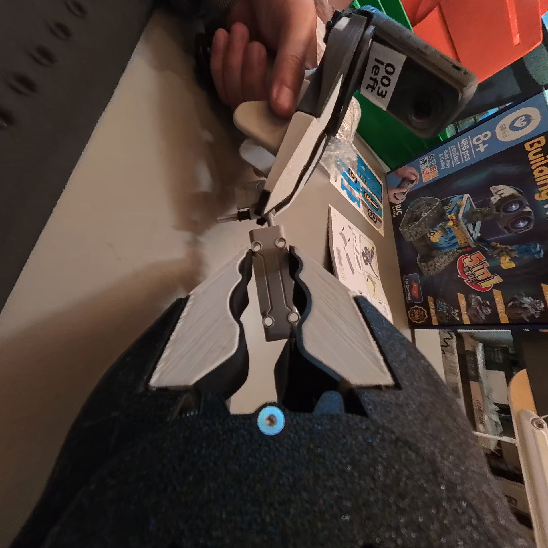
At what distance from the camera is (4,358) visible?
101 mm

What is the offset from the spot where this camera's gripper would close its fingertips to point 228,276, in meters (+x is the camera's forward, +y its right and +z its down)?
(-0.047, -0.020, 0.017)

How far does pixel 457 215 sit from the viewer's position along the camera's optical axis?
14.94 inches

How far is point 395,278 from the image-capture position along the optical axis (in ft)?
1.392

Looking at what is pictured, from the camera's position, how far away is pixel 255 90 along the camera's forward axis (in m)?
0.173

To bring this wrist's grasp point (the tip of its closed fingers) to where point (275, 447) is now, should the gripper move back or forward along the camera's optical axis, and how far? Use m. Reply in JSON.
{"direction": "back", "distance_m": 0.105}

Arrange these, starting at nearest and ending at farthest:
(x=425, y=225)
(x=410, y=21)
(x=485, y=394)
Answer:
1. (x=425, y=225)
2. (x=410, y=21)
3. (x=485, y=394)

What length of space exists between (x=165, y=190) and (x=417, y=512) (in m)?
0.189

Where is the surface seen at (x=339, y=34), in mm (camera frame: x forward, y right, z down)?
(135, 39, -141)

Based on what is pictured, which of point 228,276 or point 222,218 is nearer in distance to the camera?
point 228,276

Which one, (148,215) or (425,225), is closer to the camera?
(148,215)

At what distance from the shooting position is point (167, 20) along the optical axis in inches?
7.53

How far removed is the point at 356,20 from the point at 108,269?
210 mm

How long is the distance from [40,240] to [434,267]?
48.7 cm

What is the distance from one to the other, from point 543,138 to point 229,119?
1.375 ft

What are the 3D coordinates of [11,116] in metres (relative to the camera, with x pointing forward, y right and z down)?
(0.102, -0.117, -0.070)

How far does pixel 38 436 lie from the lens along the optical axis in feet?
0.337

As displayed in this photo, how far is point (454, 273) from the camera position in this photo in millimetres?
375

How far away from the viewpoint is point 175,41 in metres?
0.193

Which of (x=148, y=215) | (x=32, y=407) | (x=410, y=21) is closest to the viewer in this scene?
(x=32, y=407)

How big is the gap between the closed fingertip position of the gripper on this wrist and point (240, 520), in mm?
127

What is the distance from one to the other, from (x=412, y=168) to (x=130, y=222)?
0.500 metres

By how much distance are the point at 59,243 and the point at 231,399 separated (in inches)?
5.62

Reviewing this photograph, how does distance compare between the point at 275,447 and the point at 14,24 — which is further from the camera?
the point at 14,24

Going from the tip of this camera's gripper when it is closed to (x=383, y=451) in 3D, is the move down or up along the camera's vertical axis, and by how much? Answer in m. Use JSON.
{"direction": "down", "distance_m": 0.051}

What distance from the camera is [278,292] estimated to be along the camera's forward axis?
0.479 feet

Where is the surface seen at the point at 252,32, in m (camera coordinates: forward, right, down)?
(0.174, -0.016, -0.182)
